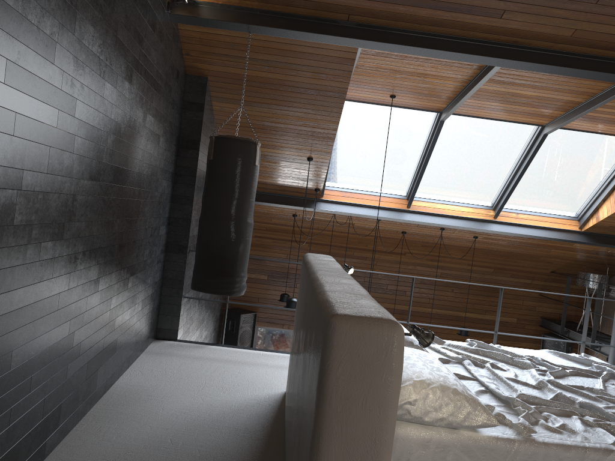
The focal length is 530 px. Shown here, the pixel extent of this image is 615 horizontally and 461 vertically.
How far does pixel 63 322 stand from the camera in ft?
8.98

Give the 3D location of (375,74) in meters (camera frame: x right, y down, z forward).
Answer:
(0.72, -1.66, 5.68)

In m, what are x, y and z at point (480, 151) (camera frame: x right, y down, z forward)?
(2.34, -1.05, 7.19)

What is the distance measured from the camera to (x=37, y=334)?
2434 mm

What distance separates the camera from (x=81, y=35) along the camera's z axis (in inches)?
99.3

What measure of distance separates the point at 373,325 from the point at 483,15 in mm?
3385

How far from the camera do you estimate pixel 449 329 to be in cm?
1013

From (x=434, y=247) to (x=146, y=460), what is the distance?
6.35 m

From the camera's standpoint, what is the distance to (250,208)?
433 centimetres

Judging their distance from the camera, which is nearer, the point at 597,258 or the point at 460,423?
the point at 460,423

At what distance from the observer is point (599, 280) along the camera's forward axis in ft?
29.2

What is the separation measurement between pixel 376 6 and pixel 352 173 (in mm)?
3652

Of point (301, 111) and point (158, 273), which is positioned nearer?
point (158, 273)

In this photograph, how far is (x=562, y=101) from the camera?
5.83 meters

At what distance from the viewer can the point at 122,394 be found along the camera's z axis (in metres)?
3.72

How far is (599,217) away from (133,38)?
267 inches

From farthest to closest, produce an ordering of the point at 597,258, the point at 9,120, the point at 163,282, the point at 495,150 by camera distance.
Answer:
the point at 597,258
the point at 495,150
the point at 163,282
the point at 9,120

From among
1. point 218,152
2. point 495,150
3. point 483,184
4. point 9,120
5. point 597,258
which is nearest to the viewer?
point 9,120

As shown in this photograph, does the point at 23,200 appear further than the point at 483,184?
No

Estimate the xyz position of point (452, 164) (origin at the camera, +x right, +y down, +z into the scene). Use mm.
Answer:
(2017, -908, 7407)

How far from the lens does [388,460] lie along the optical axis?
5.31 ft

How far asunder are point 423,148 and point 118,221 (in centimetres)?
474

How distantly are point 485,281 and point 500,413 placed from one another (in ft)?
27.0
